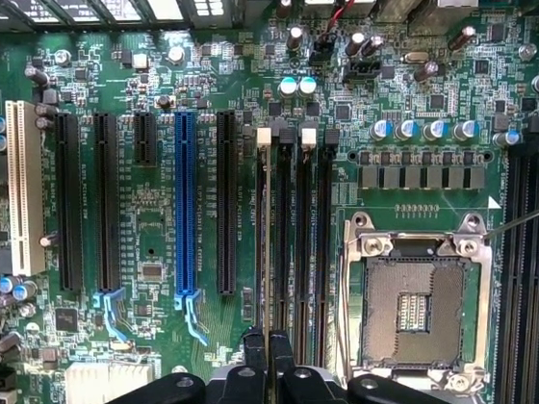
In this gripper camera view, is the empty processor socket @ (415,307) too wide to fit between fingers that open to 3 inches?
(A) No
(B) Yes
(A) No
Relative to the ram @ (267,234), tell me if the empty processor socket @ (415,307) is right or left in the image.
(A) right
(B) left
(A) right
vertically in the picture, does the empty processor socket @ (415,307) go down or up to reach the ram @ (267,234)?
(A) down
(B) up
(B) up
